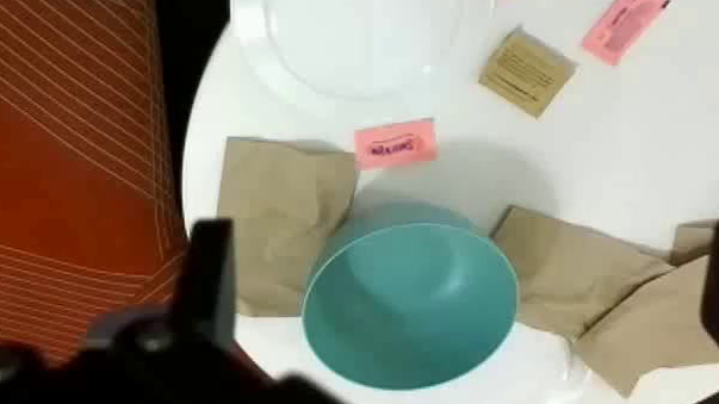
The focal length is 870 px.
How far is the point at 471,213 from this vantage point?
73.4 cm

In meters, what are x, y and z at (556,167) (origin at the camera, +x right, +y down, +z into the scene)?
(0.158, -0.029, 0.719)

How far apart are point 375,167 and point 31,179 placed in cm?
45.7

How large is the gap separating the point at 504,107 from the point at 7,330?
714 millimetres

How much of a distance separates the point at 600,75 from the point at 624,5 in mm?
57

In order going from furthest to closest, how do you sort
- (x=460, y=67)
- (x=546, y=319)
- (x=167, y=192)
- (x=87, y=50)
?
(x=167, y=192)
(x=87, y=50)
(x=546, y=319)
(x=460, y=67)

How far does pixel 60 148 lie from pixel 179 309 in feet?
2.86

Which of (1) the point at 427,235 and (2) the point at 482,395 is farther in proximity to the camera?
(2) the point at 482,395

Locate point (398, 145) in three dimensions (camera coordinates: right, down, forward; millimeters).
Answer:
(30, -44, 687)

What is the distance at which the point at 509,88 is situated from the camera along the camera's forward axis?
0.67 m

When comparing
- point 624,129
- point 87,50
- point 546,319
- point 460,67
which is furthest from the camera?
point 87,50

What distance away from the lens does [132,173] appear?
966 millimetres

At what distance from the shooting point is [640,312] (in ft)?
2.58

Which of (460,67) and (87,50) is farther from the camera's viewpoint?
(87,50)

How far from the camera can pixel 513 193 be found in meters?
0.73

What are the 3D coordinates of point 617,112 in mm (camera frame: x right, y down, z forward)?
(201, -71, 697)

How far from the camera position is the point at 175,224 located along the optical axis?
1017 millimetres

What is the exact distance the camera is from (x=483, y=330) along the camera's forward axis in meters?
0.72

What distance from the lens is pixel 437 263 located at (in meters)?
0.75

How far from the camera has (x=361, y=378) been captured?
73.5 centimetres

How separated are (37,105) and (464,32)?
1.623 ft

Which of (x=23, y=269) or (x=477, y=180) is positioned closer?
(x=477, y=180)

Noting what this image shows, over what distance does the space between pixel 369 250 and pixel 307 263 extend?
0.175 ft
